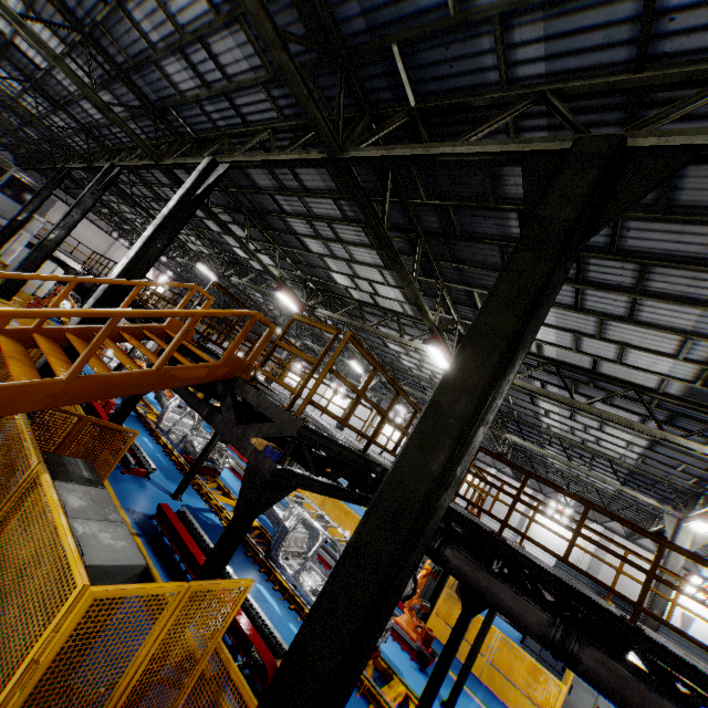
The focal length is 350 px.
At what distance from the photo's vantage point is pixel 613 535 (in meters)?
25.0

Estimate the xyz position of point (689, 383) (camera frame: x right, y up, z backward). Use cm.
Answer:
(732, -64, -772)

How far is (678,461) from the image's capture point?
37.8 ft

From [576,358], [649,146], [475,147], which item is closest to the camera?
[649,146]

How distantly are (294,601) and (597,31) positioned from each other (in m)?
11.6

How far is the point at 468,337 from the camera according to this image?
9.95 ft

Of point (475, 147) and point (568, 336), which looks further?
point (568, 336)

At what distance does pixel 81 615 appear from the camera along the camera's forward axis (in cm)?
286

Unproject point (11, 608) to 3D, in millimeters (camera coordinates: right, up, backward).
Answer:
(-3236, -2410, -3346)

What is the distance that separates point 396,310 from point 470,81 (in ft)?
29.8

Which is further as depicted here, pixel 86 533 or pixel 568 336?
pixel 568 336

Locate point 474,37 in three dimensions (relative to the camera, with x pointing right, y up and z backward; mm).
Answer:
(1457, 3847, -4297)

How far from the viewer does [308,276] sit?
15680 mm

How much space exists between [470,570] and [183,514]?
734cm

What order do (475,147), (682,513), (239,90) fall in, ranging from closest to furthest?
1. (475,147)
2. (239,90)
3. (682,513)

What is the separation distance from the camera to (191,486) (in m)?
12.1

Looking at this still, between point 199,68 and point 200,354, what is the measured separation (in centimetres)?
646

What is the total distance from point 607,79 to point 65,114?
18832 millimetres

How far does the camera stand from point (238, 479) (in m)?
15.7

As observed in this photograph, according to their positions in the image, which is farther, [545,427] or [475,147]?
[545,427]

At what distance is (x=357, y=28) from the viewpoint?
497 cm

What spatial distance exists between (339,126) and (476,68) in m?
2.14

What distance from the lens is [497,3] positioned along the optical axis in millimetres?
3846
